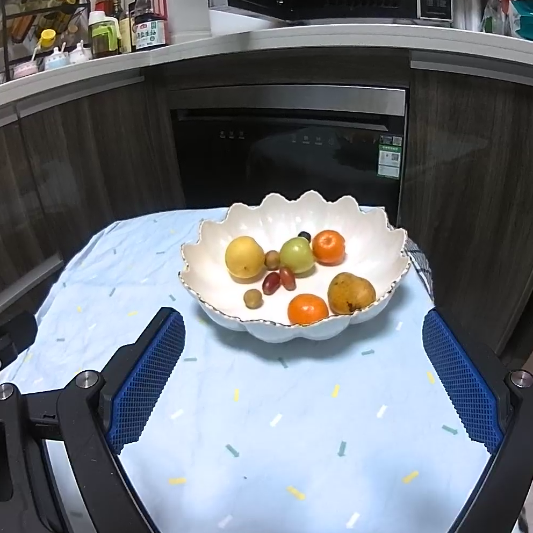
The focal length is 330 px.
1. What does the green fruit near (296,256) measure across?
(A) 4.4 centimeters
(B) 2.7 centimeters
(A) 4.4 centimeters
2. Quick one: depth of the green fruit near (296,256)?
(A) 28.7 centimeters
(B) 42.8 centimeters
(B) 42.8 centimeters
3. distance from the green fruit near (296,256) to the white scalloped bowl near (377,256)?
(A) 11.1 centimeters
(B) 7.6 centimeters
(A) 11.1 centimeters
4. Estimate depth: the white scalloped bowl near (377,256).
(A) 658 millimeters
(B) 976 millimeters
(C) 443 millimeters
(C) 443 millimeters
